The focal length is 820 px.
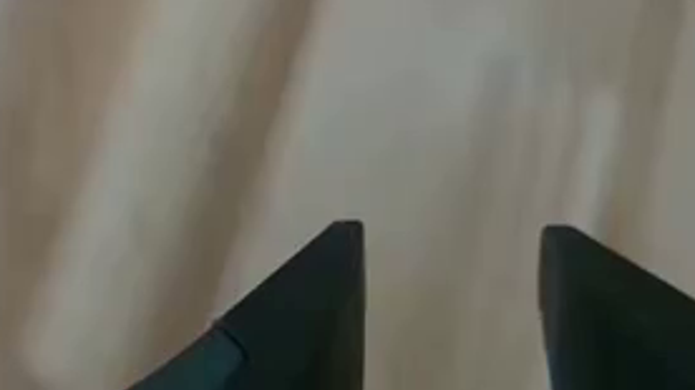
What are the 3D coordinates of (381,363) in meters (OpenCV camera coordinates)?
(0.009, 0.042, 0.212)

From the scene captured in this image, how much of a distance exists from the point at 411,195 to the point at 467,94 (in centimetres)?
3.2

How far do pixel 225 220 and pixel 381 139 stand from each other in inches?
1.83

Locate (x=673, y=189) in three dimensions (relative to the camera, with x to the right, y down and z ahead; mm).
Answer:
(89, -1, 218)

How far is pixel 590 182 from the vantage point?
21.8 centimetres

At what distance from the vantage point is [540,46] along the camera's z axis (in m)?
0.224

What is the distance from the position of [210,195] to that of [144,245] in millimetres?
21

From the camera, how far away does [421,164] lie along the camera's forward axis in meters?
0.220

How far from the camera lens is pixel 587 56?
224 millimetres

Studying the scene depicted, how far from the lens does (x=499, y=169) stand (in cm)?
21.9

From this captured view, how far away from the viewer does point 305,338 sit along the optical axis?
0.239ft

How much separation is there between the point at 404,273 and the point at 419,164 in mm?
29

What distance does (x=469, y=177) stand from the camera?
219 millimetres

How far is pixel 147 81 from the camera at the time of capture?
22.4 centimetres

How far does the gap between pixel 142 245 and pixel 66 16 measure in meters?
0.068

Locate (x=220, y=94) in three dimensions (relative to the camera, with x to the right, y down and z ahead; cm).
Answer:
(-3.4, -2.8, 22.3)

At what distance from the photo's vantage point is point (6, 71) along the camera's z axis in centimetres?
22.5
